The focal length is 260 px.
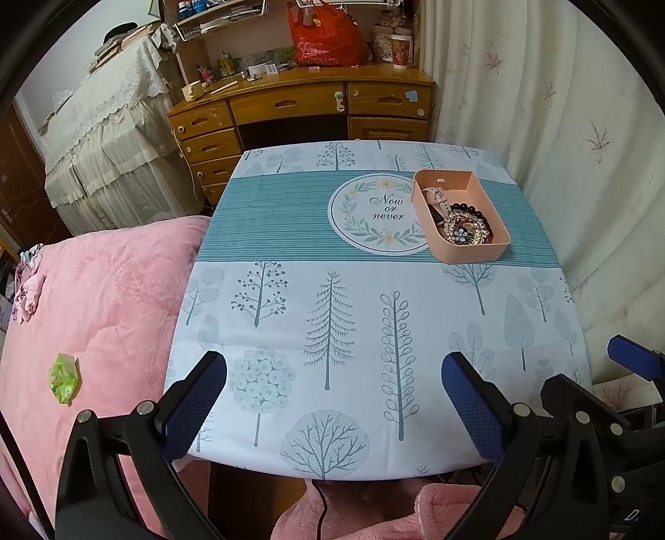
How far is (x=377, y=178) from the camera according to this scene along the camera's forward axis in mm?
472

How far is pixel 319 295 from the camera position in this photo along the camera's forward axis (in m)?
0.351

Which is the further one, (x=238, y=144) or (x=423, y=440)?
(x=238, y=144)

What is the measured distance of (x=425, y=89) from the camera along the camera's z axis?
72.9 cm

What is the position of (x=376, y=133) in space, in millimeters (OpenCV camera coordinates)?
(190, -626, 943)

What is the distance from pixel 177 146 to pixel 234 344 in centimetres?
128.3

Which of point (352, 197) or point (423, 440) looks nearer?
point (423, 440)

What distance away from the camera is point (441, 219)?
37.9cm

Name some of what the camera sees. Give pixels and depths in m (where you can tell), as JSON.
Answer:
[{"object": "wooden desk", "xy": [308, 104], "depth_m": 0.848}, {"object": "white watch strap", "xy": [437, 195], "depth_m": 0.359}, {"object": "pink bed", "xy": [96, 316]}, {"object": "blue flower", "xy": [461, 237], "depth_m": 0.348}, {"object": "green wrapper", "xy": [65, 378]}, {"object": "table", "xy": [333, 332], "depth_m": 0.322}]

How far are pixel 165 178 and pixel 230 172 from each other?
0.368 meters

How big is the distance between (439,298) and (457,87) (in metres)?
0.737

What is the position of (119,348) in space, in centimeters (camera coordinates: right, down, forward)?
(-53.3, 16.9, 46.5)

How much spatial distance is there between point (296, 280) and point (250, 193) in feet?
0.792

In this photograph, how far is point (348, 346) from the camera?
1.019 feet

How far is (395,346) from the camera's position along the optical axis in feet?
1.000

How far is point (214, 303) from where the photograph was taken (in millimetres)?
358

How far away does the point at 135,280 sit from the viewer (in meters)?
0.564
